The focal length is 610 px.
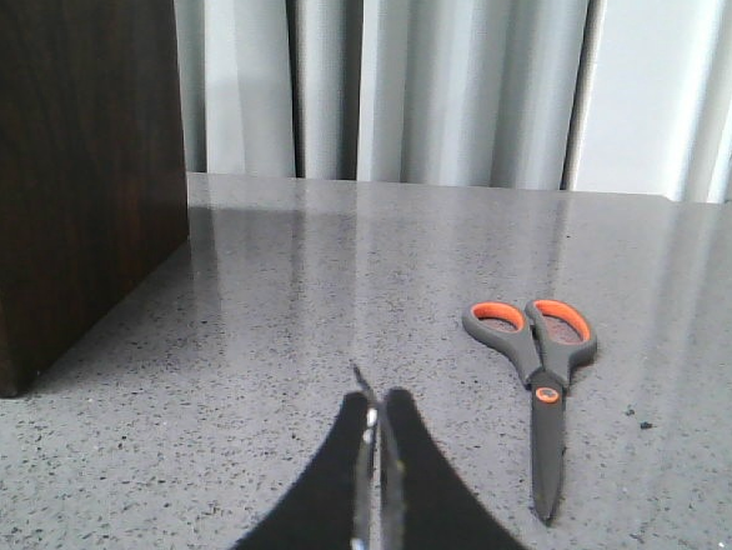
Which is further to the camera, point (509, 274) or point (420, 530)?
point (509, 274)

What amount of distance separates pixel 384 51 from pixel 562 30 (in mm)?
201

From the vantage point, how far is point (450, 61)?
70.8cm

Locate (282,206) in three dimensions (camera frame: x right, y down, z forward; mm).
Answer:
(-86, -71, 635)

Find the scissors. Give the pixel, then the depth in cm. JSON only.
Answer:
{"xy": [537, 374], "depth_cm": 32.2}

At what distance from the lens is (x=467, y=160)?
2.452ft

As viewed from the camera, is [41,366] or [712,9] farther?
[712,9]

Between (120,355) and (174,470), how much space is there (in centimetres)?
10.7

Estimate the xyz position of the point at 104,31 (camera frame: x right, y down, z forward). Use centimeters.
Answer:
(-14.8, -13.8, 35.2)

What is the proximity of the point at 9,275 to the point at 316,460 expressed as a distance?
0.251 metres

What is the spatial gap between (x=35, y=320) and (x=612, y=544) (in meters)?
0.277

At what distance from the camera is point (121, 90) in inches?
14.93

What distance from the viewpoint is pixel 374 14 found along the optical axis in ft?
2.215

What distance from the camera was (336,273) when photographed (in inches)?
18.44

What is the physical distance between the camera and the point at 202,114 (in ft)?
2.498

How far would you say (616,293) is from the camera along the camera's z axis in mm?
450

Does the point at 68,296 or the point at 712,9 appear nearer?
the point at 68,296

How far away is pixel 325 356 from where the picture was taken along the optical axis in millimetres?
347
